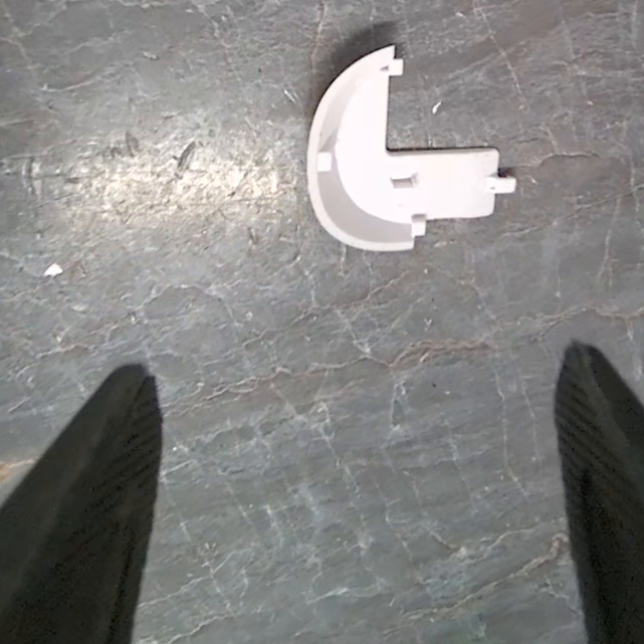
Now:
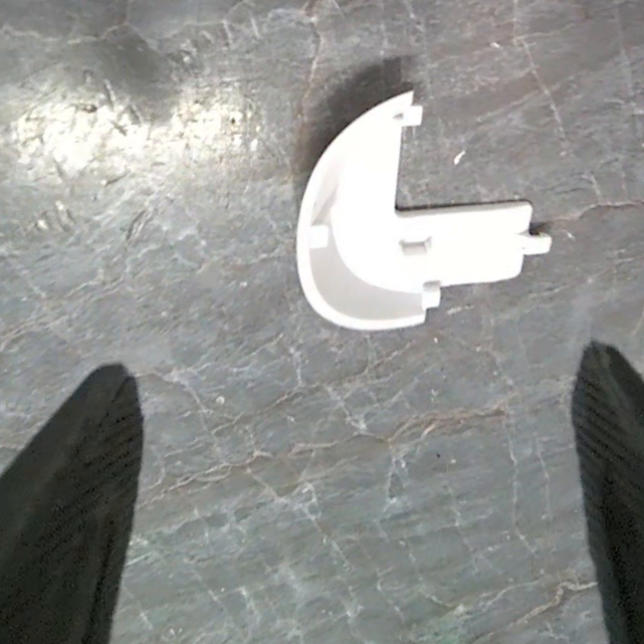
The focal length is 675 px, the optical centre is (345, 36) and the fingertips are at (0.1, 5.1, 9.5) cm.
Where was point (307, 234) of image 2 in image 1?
[316, 161]
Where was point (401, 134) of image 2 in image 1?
[387, 84]
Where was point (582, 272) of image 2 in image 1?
[547, 215]
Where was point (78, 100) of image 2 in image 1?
[147, 51]
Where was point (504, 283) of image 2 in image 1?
[481, 221]
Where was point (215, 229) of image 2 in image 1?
[245, 159]
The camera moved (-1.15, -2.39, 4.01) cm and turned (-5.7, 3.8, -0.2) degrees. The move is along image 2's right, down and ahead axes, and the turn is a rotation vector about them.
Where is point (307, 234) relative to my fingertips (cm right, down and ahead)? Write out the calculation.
In image 1: (316, 161)
Lens distortion: small
With the camera's turn undone = (316, 161) rotated by (5.7, -3.8, 0.2) degrees = (271, 93)
Disparity in y = 93 - 234 = -141 px
Pixels from centre = 93 - 36 = 57 px
Depth = (focal length * move down - pixels from centre * move ahead) / disparity = (675 * (-2.39) - 57 * 4.01) / (-141) = (-1613.25 - 228.57) / (-141) = -1841.82 / (-141) = 13.1 cm
Right of the camera: about -0.7 cm
Down from the camera: about 3.6 cm
From the fingertips = (right, down, depth) - fingertips = (-0.7, 3.6, 13.1) - (0.1, 5.1, 9.5) = (-0.8, -1.5, 3.6) cm
If I closed now, would that point be between the fingertips? no
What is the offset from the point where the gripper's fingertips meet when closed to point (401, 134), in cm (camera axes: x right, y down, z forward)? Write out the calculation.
In image 1: (387, 84)
Lens distortion: small
With the camera's turn undone = (387, 84) rotated by (5.7, -3.8, 0.2) degrees = (342, 17)
Disparity in y = 17 - 134 = -117 px
Pixels from centre = 17 - 36 = -19 px
Depth = (focal length * move down - pixels from centre * move ahead) / disparity = (675 * (-2.39) - (-19) * 4.01) / (-117) = (-1613.25 - (-76.19)) / (-117) = -1537.06 / (-117) = 13.1 cm
Right of the camera = (x - centre x) * depth / focal length = (401 - 345) * 13.1 / 675 = 1.1 cm
Down from the camera = (y - centre y) * depth / focal length = (134 - 36) * 13.1 / 675 = 1.9 cm
From the fingertips = (right, down, depth) - fingertips = (1.1, 1.9, 13.1) - (0.1, 5.1, 9.5) = (1.0, -3.2, 3.6) cm
If I closed now, would that point be between the fingertips? no
